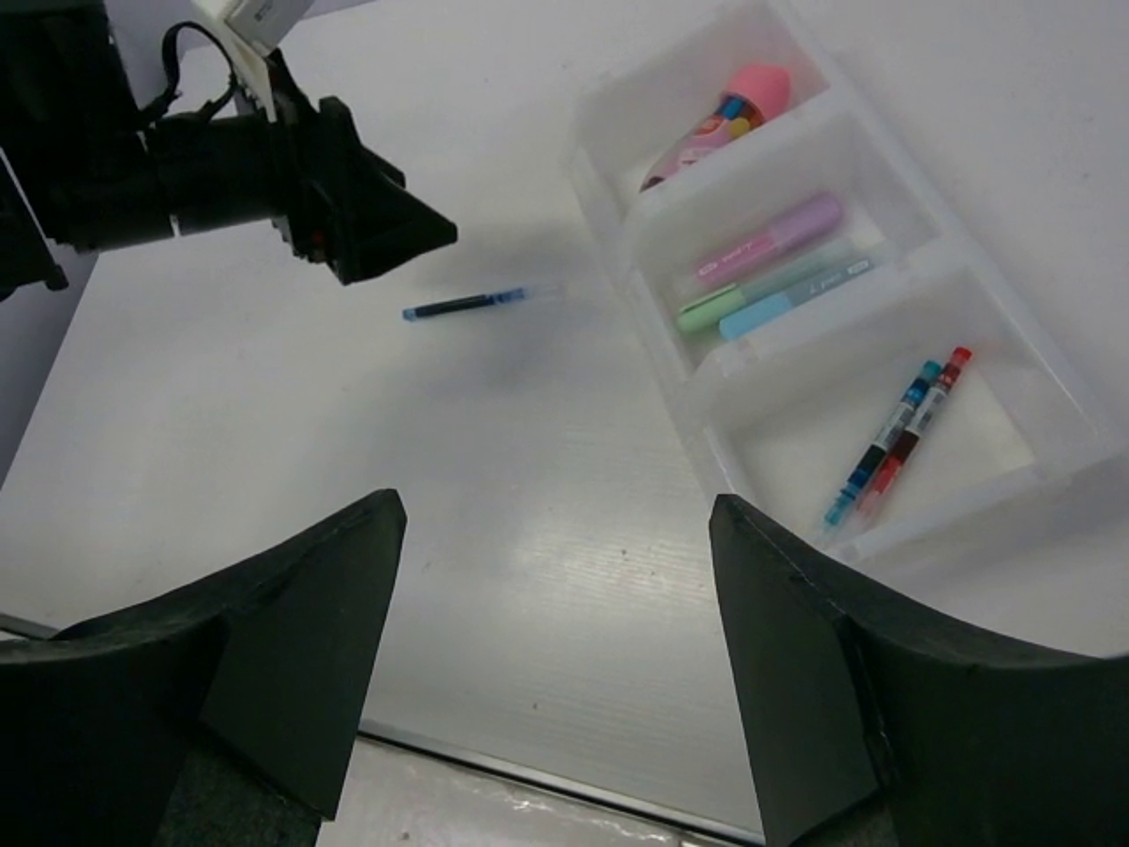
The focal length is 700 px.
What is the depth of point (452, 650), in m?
0.46
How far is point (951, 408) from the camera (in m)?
0.39
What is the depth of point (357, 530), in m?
0.12
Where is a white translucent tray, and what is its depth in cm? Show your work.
Location: (778, 410)
Edges: (623, 74), (970, 539)
Apparent size = sqrt((970 - 623)**2 + (539 - 74)**2) = 580 px
True size ~ 36.8 cm
Depth = focal length * true size / apparent size = 700 * 36.8 / 580 = 44.4 cm
